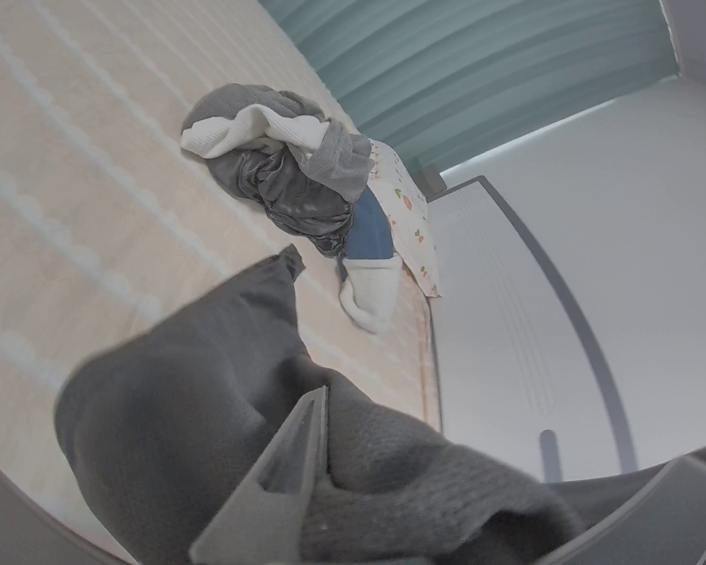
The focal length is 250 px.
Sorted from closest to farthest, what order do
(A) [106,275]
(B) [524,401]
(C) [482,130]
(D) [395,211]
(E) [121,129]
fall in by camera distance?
(A) [106,275] < (E) [121,129] < (B) [524,401] < (D) [395,211] < (C) [482,130]

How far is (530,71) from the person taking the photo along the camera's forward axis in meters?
0.98

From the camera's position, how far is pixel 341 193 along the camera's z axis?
346mm

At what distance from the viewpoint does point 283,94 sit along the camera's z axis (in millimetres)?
280

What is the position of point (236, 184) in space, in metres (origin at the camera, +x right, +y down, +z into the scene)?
(-0.131, -0.111, 0.253)

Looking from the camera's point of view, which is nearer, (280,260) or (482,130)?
(280,260)

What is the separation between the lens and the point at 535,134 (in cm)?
119.3

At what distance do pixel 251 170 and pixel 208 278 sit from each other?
12.5 cm

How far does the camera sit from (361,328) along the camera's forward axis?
0.44m

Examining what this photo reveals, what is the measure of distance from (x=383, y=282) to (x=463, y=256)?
648 mm

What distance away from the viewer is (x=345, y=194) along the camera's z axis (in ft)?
1.15

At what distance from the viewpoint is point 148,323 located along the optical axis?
0.15m

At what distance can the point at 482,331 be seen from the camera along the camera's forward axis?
685mm

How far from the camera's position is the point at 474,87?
1.12 metres

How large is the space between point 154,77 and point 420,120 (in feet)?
4.86

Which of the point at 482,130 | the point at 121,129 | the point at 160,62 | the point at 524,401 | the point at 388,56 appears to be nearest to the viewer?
the point at 121,129

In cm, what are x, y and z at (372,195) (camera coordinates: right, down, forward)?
(3.6, -15.4, 43.1)

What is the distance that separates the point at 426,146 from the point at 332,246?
1391 mm

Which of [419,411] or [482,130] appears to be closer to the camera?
[419,411]

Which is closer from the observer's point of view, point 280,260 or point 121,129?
point 121,129

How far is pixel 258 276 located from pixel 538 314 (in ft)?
2.37

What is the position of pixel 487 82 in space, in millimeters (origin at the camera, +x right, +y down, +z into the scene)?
(789, -1109, 1081)

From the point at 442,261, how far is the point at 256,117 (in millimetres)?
870
